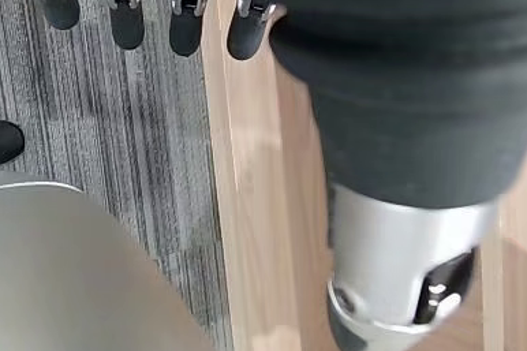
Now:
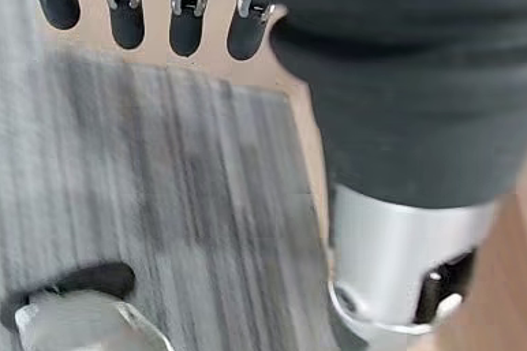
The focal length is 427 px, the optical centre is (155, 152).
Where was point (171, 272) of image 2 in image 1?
[61, 138]
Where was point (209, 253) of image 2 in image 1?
[101, 122]
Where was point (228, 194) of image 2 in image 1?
[123, 67]
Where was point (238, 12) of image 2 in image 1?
on the gripper
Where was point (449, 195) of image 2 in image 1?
on the gripper
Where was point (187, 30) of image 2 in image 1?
on the gripper
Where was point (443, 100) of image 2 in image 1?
on the gripper
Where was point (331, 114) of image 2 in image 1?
on the gripper
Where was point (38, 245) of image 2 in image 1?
out of view
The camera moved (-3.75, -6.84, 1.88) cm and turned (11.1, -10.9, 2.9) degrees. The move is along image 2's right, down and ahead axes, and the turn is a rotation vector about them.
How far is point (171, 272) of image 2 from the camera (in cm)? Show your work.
Match in image 1: (61, 138)
Lens distortion: small
Without the rotation = (61, 138) rotated by (-11.1, 10.9, -2.9) degrees = (145, 224)
Parallax in y = 224 - 272 = -48 px
Pixels from centre = 224 - 152 = 72 px
Depth = (focal length * move down - pixels from centre * move ahead) / parallax = (427 * (-6.84) - 72 * 1.88) / (-48) = (-2920.68 - 135.36) / (-48) = -3056.04 / (-48) = 63.7 cm
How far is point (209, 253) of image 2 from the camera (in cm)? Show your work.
Match in image 1: (101, 122)
Lens distortion: small
Without the rotation = (101, 122) rotated by (-11.1, 10.9, -2.9) degrees = (183, 206)
Parallax in y = 206 - 253 = -47 px
Pixels from centre = 206 - 152 = 54 px
Depth = (focal length * move down - pixels from centre * move ahead) / parallax = (427 * (-6.84) - 54 * 1.88) / (-47) = (-2920.68 - 101.52) / (-47) = -3022.2 / (-47) = 64.3 cm
